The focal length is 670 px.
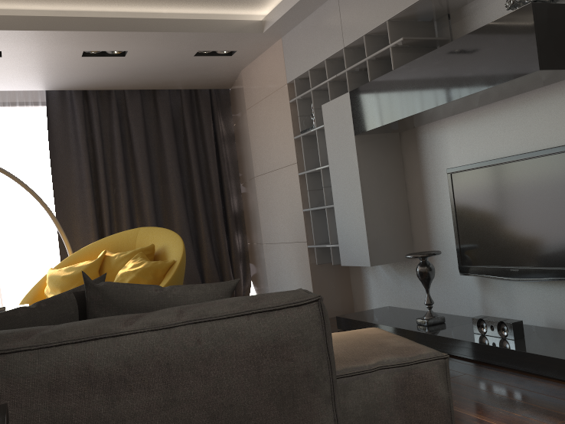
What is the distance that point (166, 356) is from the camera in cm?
176

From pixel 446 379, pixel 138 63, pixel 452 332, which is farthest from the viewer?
pixel 138 63

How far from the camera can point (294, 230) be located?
6.16 metres

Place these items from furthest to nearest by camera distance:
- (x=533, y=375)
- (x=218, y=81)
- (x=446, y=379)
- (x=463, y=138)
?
(x=218, y=81), (x=463, y=138), (x=533, y=375), (x=446, y=379)

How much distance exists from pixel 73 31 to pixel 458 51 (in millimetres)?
3018

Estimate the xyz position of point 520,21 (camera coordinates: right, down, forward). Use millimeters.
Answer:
(1144, -920, 3171)

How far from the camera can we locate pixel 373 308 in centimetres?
569

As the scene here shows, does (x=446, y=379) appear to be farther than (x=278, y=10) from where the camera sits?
No

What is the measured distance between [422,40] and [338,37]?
907 mm

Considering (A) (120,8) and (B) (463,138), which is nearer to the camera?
(B) (463,138)

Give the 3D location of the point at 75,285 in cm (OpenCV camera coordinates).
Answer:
(-167, 60, 563)

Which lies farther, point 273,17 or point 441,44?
point 273,17

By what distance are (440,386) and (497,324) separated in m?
1.58

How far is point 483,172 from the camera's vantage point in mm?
3928

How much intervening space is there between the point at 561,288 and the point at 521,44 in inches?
53.6

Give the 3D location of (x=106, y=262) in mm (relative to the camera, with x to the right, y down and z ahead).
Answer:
(-1471, 429, 5797)

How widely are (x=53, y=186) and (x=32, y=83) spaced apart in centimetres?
105

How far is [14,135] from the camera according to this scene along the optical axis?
7.38 meters

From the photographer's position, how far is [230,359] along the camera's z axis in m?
1.78

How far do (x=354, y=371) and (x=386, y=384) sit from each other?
0.12 m

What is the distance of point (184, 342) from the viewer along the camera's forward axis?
1.77m

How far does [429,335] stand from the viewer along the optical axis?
13.2ft

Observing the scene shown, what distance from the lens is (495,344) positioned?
348cm
